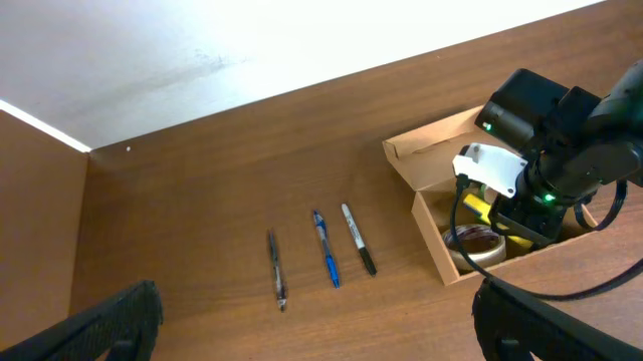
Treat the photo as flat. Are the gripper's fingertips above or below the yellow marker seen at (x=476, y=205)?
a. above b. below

b.

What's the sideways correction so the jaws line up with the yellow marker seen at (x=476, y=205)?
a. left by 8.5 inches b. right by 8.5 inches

b.

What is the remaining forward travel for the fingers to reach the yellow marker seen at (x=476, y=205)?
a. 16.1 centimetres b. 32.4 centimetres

b.

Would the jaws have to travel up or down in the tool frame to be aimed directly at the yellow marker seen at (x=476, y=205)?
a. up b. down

b.

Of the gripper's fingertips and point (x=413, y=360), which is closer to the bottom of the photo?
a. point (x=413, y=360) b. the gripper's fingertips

a.

